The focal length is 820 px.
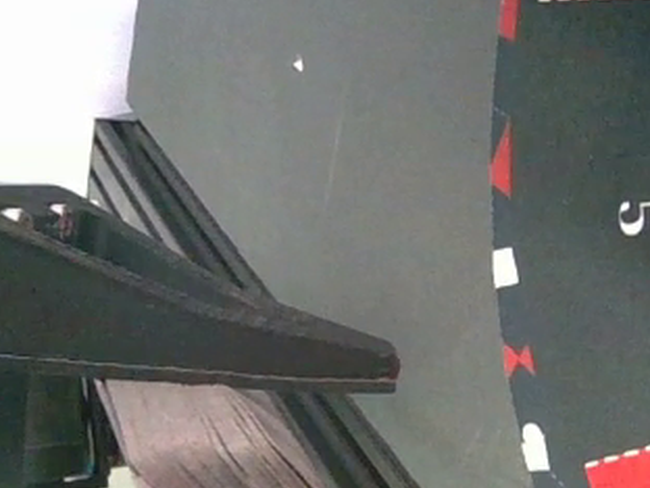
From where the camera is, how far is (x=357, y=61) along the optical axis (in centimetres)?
34.2

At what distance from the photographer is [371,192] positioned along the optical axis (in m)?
0.334

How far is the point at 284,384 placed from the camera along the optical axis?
12.1 cm

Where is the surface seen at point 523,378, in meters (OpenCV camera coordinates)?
(0.063, 0.043, 0.255)

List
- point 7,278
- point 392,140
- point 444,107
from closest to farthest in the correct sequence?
point 7,278
point 444,107
point 392,140

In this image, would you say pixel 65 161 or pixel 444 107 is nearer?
pixel 444 107

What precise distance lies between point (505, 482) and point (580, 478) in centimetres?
3.5

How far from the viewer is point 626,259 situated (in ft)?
0.726

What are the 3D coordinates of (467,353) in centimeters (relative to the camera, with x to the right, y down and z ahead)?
(5.0, 3.8, 28.1)

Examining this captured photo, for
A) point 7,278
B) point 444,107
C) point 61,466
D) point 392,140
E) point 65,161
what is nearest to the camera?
point 7,278

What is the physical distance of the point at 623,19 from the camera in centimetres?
22.3

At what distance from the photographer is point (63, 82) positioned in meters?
0.651

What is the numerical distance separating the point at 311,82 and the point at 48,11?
12.91 inches

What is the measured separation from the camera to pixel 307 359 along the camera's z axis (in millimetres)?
122

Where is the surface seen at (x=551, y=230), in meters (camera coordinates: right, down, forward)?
(0.068, -0.004, 0.246)

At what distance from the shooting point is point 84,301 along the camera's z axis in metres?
0.111

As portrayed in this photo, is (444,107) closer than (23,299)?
No

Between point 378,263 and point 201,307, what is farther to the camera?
point 378,263

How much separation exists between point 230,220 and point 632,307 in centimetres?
27.7

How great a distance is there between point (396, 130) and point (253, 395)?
21.7cm

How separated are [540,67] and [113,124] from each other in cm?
49.1

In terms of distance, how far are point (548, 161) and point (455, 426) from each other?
10.1 cm

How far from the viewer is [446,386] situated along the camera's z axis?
291 millimetres
